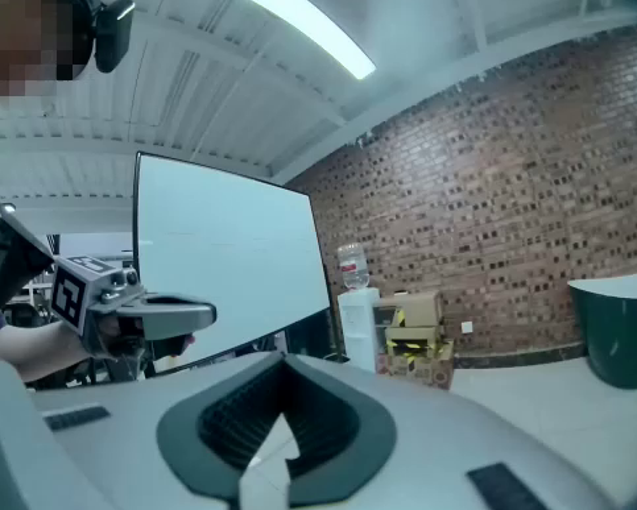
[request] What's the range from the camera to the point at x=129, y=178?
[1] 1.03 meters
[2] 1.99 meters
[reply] [2] 1.99 meters
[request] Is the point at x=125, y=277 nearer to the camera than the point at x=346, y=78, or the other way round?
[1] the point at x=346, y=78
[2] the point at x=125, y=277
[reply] [2] the point at x=125, y=277
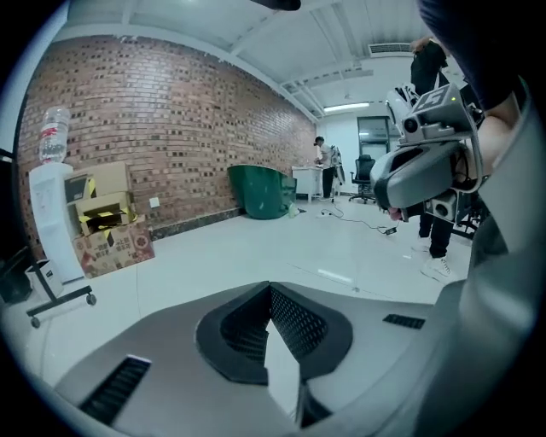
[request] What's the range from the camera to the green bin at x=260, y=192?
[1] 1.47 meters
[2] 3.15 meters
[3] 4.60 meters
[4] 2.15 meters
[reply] [1] 1.47 meters
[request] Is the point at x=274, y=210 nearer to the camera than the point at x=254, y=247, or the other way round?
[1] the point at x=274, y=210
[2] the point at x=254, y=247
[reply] [2] the point at x=254, y=247
